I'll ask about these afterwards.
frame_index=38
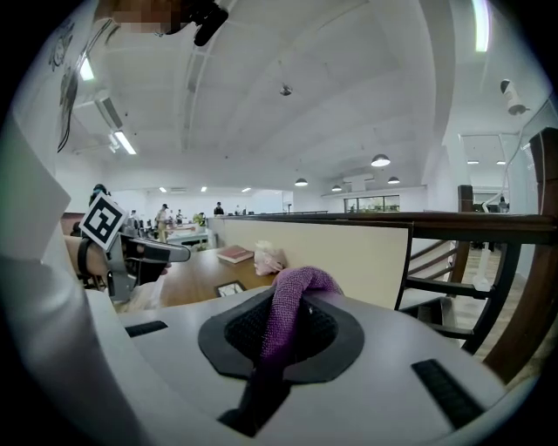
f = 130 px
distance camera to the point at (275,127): 3.2 m
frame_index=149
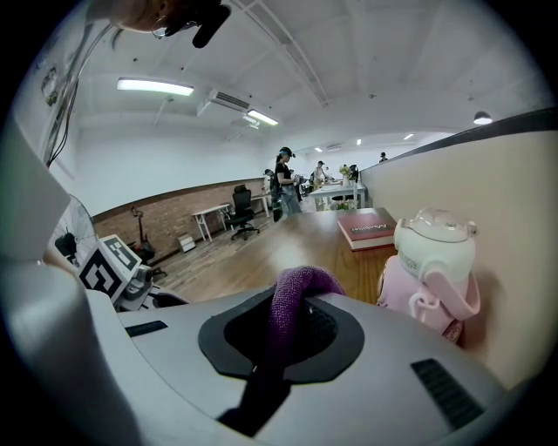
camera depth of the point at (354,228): 0.4 m
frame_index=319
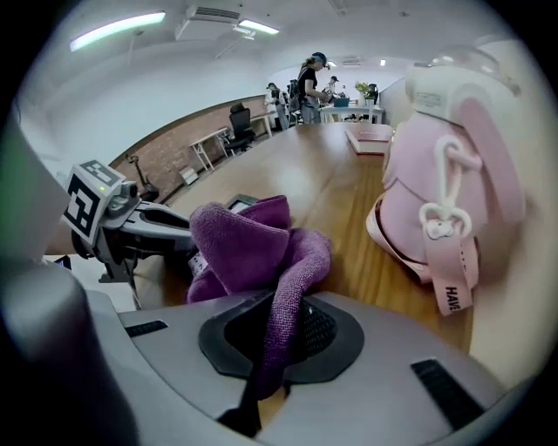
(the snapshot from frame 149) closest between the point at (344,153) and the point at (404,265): the point at (404,265)
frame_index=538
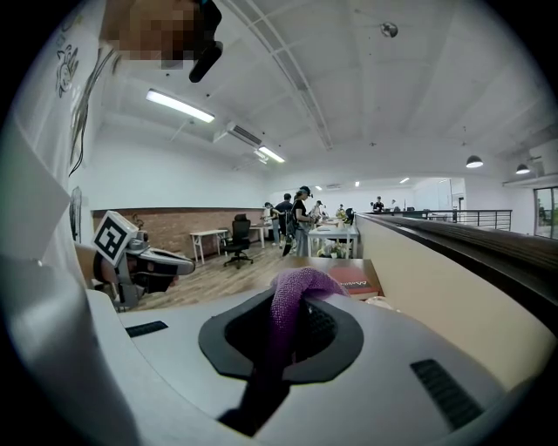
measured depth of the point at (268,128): 3.0 m
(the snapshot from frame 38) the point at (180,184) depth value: 3.7 m
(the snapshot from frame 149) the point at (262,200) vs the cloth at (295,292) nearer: the cloth at (295,292)
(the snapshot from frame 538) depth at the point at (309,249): 2.1 m
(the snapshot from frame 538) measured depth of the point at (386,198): 4.1 m
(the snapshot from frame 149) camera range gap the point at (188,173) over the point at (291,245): 2.2 m
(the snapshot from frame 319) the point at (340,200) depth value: 0.2 m
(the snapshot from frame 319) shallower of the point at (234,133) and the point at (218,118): the point at (234,133)
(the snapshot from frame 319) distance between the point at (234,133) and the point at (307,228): 2.9 m
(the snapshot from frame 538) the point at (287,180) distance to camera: 5.0 m
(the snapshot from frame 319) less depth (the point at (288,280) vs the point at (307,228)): the point at (288,280)
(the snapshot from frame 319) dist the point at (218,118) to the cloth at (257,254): 4.1 m
